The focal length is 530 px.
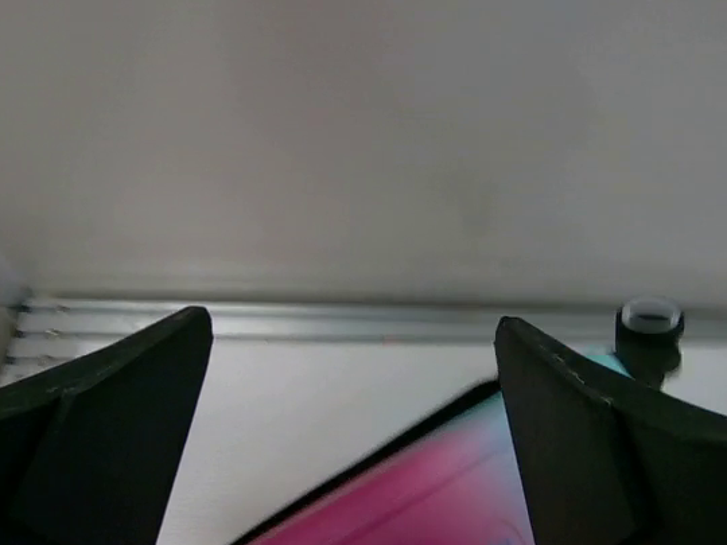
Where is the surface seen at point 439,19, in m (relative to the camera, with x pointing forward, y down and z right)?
(0.332, -0.161, 0.049)

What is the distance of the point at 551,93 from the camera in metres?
0.382

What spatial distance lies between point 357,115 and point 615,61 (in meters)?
0.186

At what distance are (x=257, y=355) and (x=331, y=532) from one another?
11.87 inches

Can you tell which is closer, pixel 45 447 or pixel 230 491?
pixel 45 447

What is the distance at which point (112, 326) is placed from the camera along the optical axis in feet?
1.891

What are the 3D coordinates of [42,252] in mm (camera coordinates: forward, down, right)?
(526, -20, -319)

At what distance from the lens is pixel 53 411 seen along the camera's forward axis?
0.262 feet

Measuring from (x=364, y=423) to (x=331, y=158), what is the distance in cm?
28.6

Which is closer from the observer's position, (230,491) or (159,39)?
(159,39)

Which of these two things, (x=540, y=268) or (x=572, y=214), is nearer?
(x=572, y=214)

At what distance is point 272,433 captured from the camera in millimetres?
542

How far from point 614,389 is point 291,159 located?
0.377m

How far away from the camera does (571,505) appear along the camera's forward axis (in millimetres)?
92

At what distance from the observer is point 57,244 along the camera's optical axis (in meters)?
0.517

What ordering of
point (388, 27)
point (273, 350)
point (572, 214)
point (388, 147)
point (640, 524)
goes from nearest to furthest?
point (640, 524), point (388, 27), point (388, 147), point (572, 214), point (273, 350)

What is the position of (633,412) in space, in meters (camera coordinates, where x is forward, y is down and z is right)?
(0.077, 0.021, 0.040)

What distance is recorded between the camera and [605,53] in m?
0.354

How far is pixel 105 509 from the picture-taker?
96 mm

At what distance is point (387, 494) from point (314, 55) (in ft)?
0.934

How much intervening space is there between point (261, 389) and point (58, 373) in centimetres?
48.2

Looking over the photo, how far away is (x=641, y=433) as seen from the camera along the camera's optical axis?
0.068m

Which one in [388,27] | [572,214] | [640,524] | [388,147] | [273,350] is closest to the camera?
[640,524]
